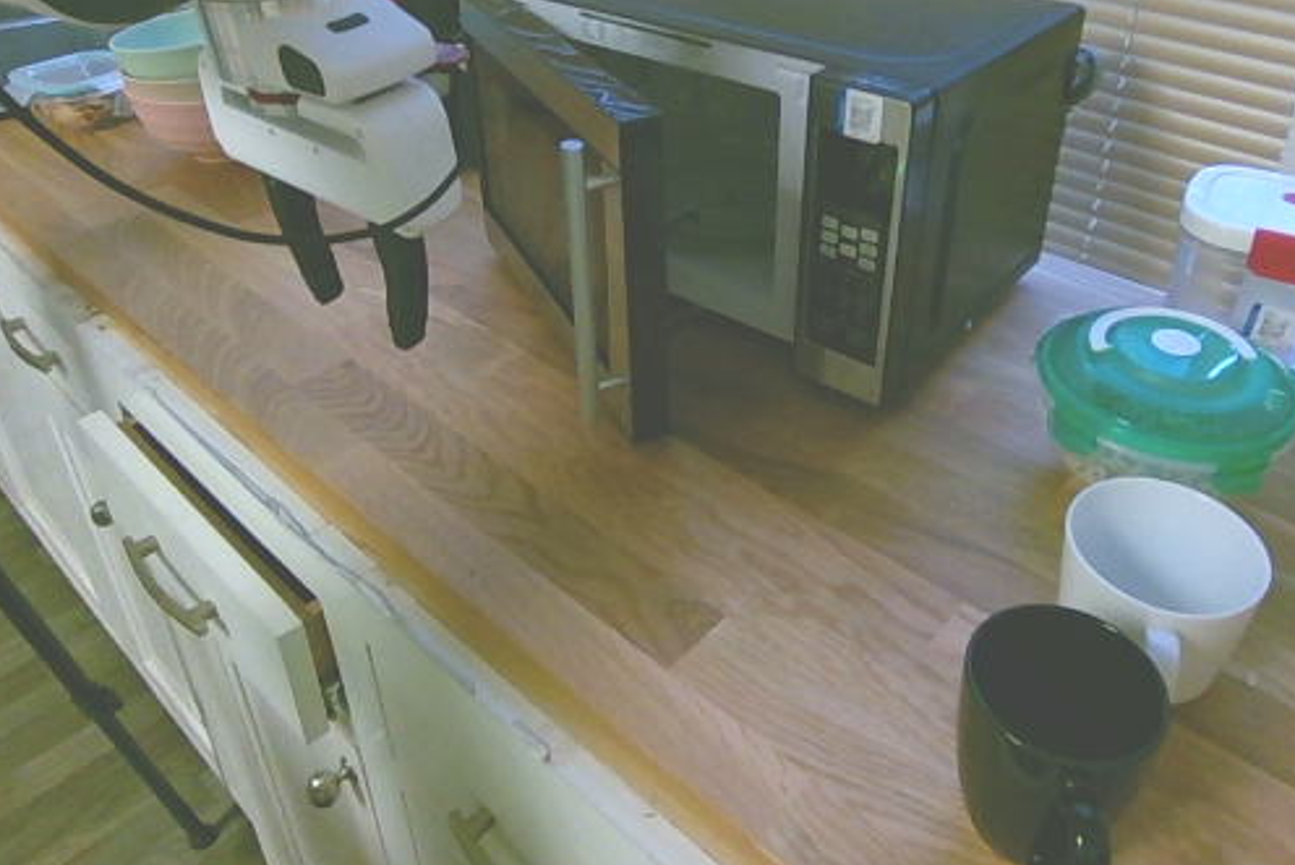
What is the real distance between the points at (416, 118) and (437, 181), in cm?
3.5
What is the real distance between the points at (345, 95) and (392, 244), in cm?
10.6
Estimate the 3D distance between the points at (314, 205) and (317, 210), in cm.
0.4
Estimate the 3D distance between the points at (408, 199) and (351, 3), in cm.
10.6
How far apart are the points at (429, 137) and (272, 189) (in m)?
0.166
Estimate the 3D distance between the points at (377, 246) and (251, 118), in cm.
10.8
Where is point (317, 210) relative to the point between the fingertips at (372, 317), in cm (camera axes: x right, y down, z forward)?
-3.2, -6.8, -0.9
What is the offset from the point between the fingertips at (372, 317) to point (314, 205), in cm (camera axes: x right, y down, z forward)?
-3.3, -7.1, -1.1
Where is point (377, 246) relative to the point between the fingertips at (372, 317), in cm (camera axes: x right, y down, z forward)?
2.6, -4.3, -7.2
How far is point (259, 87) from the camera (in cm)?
55.2
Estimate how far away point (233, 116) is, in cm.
61.6
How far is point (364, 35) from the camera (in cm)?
52.0
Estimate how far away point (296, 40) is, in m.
0.511
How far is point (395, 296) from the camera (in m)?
0.605
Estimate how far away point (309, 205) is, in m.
0.650
